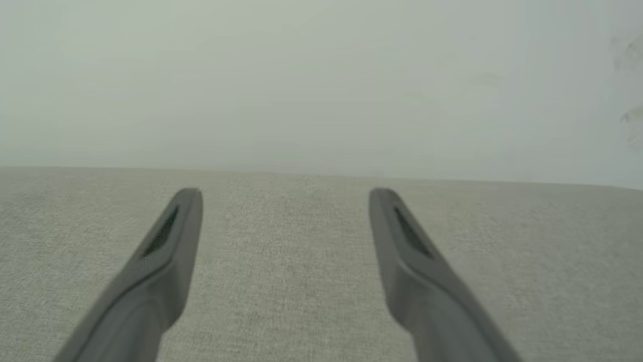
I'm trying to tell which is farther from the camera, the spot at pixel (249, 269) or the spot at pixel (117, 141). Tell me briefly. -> The spot at pixel (117, 141) is the more distant one.
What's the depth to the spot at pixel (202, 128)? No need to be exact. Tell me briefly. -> It's 654 millimetres away.
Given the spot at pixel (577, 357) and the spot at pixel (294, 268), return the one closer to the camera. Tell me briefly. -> The spot at pixel (577, 357) is closest.
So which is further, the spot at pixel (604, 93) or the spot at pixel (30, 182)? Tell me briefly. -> The farther one is the spot at pixel (604, 93).
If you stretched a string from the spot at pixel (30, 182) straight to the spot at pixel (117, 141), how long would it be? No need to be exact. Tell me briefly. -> ~236 millimetres
